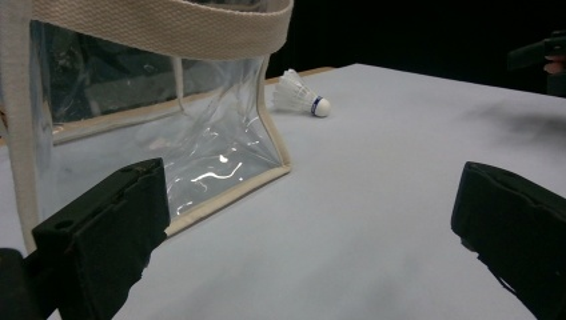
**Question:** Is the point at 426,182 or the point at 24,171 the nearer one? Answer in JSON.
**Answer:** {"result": "point at 24,171"}

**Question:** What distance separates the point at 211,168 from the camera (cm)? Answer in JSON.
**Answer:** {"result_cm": 29}

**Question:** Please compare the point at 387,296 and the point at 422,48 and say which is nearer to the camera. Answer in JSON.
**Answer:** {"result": "point at 387,296"}

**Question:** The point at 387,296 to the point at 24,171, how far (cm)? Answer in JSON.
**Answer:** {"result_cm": 20}

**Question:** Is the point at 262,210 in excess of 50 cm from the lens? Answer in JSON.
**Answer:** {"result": false}

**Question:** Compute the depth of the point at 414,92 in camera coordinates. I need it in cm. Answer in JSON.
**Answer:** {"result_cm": 52}

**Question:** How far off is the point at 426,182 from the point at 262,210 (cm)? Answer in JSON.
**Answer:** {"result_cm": 16}

